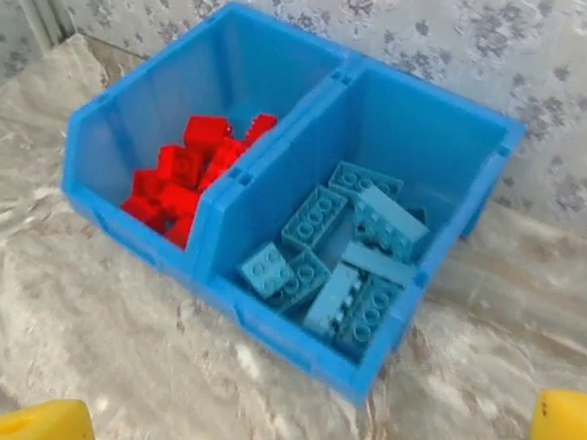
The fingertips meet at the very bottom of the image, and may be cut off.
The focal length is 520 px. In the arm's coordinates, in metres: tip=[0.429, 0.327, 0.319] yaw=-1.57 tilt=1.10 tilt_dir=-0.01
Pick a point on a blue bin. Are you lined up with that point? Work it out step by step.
Blue bin: at (347, 108)
Spot straight below the gripper: below the image
Error right in the image ≈ 0.038 m
Error up in the image ≈ 0.328 m
Image right, in the arm's axes = (cos(yaw), sin(yaw)) = (cos(-1.57), sin(-1.57)) = (0.001, -1.000)
Image up, in the arm's axes = (-sin(yaw), cos(yaw)) = (1.000, 0.001)
Move = error right × image right + error up × image up = 0.038 × (0.001, -1.000) + 0.328 × (1.000, 0.001) = (0.328, -0.038) m
New position = tip + move = (0.429, 0.327) + (0.328, -0.038) = (0.757, 0.289) m
Distance to move = √(0.328² + (-0.038)²) = 0.330 m
Lined up (within 0.02 m)? 0.330 ≥ 0.02, so no
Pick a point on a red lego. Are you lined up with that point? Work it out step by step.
Red lego: at (205, 132)
Spot straight below the gripper: below the image
Error right in the image ≈ -0.097 m
Error up in the image ≈ 0.356 m
Image right, in the arm's axes = (cos(yaw), sin(yaw)) = (cos(-1.57), sin(-1.57)) = (0.001, -1.000)
Image up, in the arm's axes = (-sin(yaw), cos(yaw)) = (1.000, 0.001)
Move = error right × image right + error up × image up = -0.097 × (0.001, -1.000) + 0.356 × (1.000, 0.001) = (0.356, 0.097) m
New position = tip + move = (0.429, 0.327) + (0.356, 0.097) = (0.785, 0.424) m
Distance to move = √(0.356² + 0.097²) = 0.369 m
Lined up (within 0.02 m)? 0.369 ≥ 0.02, so no
